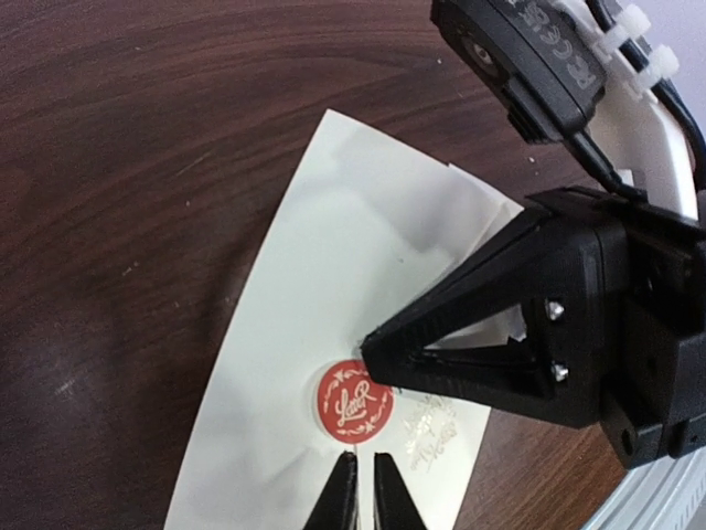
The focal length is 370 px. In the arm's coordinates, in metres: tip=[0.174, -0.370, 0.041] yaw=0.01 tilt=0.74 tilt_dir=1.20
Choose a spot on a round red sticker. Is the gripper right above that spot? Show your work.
Round red sticker: at (354, 403)
Spot straight below the gripper: (337, 446)
Error right in the picture ≈ 0.007 m
Error up in the picture ≈ 0.016 m
Picture right, in the arm's axes = (cos(yaw), sin(yaw)) = (cos(0.01), sin(0.01)) = (1.000, 0.010)
Picture up, in the arm's axes = (-sin(yaw), cos(yaw)) = (-0.010, 1.000)
Move = error right × picture right + error up × picture up = 0.007 × (1.000, 0.010) + 0.016 × (-0.010, 1.000) = (0.007, 0.016) m
New position = tip + move = (0.174, -0.370) + (0.007, 0.016) = (0.181, -0.354) m
Length of the move = √(0.007² + 0.016²) = 0.017 m
Lined up (within 0.02 m)? 0.017 < 0.02, so yes
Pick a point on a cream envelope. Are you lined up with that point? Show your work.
Cream envelope: at (376, 220)
Spot straight below the gripper: (337, 446)
Error right in the picture ≈ 0.015 m
Error up in the picture ≈ 0.086 m
Picture right, in the arm's axes = (cos(yaw), sin(yaw)) = (cos(0.01), sin(0.01)) = (1.000, 0.010)
Picture up, in the arm's axes = (-sin(yaw), cos(yaw)) = (-0.010, 1.000)
Move = error right × picture right + error up × picture up = 0.015 × (1.000, 0.010) + 0.086 × (-0.010, 1.000) = (0.014, 0.086) m
New position = tip + move = (0.174, -0.370) + (0.014, 0.086) = (0.188, -0.284) m
Length of the move = √(0.014² + 0.086²) = 0.087 m
Lined up (within 0.02 m)? 0.087 ≥ 0.02, so no
